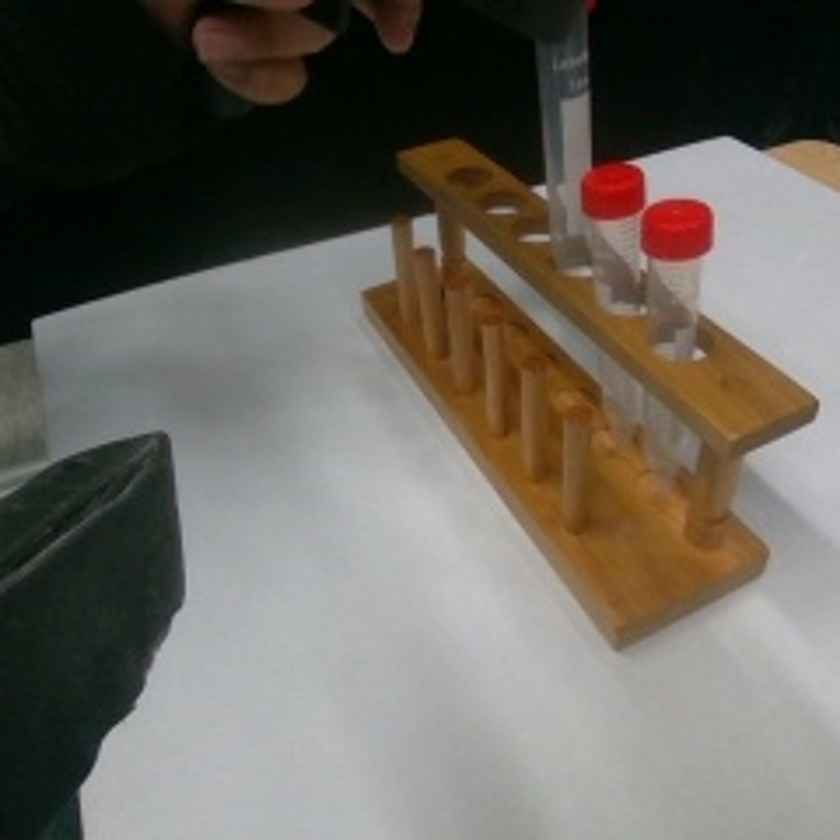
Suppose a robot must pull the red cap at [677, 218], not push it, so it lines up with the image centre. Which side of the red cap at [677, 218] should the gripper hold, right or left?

Left.

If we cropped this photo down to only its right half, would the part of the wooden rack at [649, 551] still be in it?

Yes.

